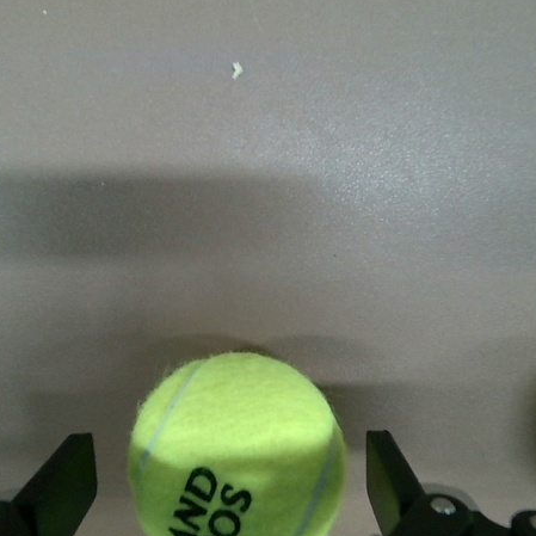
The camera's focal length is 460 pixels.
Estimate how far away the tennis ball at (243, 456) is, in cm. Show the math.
True span ≈ 6.1 cm
Edges: (129, 456), (345, 456)
Apparent span = 345 - 129 = 216 px
Depth = focal length * true span / apparent span = 460 * 6.1 / 216 = 13.0 cm
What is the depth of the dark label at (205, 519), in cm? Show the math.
True span ≈ 1.7 cm
Edges: (177, 507), (239, 534)
Apparent span = sqrt((239 - 177)^2 + (534 - 507)^2) = 68 px
Depth = focal length * true span / apparent span = 460 * 1.7 / 68 = 11.5 cm
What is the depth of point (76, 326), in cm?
17.0
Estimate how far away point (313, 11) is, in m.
0.152
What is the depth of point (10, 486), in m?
0.180
